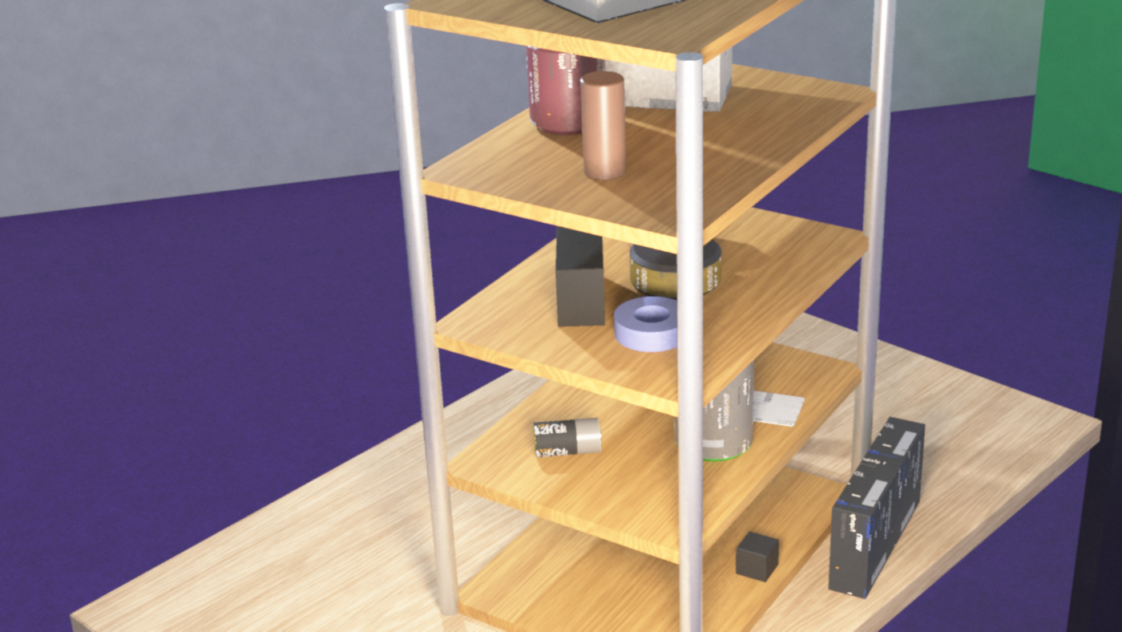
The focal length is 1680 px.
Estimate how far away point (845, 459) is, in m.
1.849
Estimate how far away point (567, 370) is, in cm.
142.3
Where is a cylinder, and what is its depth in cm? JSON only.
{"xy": [603, 125], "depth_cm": 137.9}
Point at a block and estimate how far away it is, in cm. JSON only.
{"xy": [757, 557], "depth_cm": 162.9}
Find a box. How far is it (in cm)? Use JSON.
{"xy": [579, 278], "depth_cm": 146.9}
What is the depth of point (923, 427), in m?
1.720
